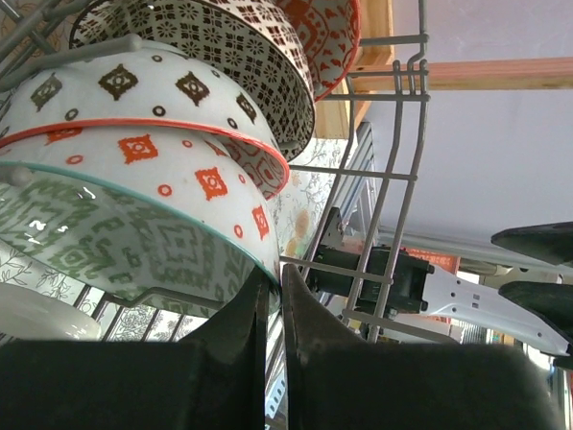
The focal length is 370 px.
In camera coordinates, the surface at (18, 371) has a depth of 31 millimetres.
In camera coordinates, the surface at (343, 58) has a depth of 197 millimetres.
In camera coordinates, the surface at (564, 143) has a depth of 596 millimetres.
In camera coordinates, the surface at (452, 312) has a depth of 453 millimetres.
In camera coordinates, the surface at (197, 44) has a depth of 204 millimetres.
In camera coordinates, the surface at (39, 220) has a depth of 158 millimetres.
